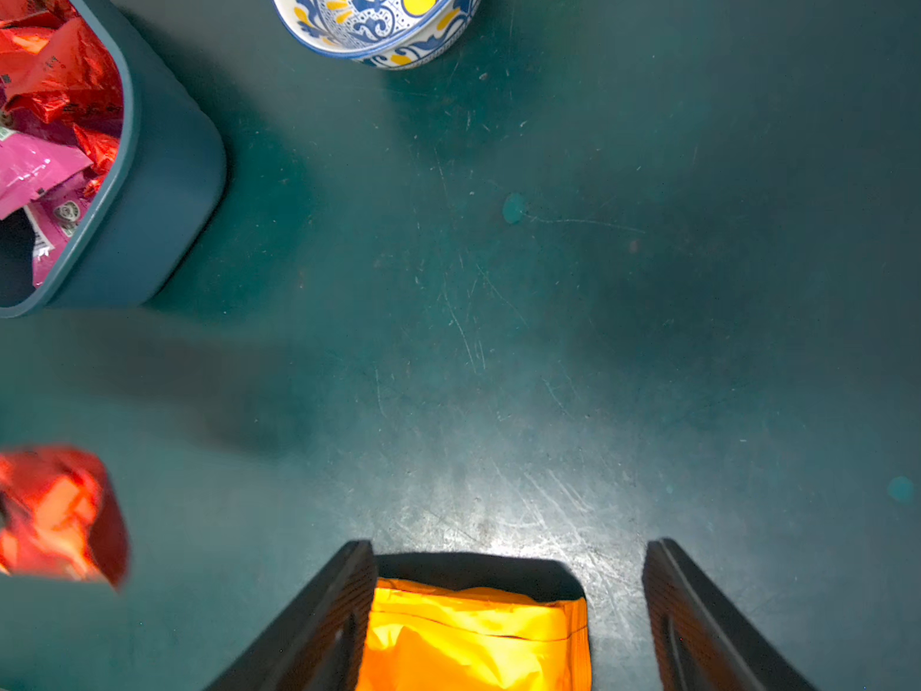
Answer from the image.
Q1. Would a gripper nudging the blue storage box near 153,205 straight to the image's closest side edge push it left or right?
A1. Left.

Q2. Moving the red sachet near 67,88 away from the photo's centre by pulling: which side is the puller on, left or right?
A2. Left.

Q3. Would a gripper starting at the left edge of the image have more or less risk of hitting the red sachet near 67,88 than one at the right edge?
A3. More.

